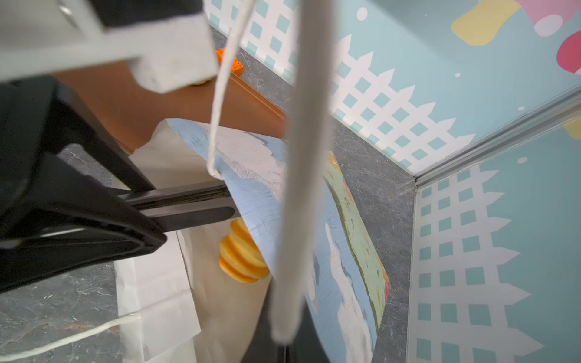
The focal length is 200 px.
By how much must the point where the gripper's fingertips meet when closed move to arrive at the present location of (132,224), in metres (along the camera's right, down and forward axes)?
(-0.077, -0.026, 0.009)

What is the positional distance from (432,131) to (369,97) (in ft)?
0.578

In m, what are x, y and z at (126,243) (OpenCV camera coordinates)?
(-0.091, 0.038, 0.116)

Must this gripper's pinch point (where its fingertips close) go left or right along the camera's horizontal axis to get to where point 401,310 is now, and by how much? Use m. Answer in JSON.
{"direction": "right", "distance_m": 0.218}

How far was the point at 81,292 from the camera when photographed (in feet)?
0.765

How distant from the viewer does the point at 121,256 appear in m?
0.115

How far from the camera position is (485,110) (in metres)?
0.435

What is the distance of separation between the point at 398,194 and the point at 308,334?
1.751 ft

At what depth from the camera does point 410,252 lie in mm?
447

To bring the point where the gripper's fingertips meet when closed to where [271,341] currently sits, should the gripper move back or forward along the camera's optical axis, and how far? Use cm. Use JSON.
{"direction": "back", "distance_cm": 3.3}

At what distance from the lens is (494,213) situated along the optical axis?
0.392 metres

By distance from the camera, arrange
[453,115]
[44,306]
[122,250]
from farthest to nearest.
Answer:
[453,115], [44,306], [122,250]

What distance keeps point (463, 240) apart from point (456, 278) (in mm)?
74

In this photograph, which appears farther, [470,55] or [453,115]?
[453,115]

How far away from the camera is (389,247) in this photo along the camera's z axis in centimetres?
43.2

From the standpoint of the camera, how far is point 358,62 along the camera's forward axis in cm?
47.7

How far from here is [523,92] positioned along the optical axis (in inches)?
15.45

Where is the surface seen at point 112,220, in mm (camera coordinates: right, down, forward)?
(-78, 20, 92)

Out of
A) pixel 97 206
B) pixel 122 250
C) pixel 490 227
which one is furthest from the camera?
pixel 490 227

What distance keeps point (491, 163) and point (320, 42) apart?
1.946ft

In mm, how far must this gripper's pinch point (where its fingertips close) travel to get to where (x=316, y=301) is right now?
17

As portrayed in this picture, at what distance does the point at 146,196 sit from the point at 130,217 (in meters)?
0.037

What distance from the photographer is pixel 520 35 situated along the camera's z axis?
34.7 centimetres

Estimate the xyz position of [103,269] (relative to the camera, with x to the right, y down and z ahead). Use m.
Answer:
(-0.222, 0.110, 0.248)

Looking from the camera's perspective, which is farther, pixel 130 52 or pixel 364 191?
pixel 364 191

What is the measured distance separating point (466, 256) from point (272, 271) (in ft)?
1.593
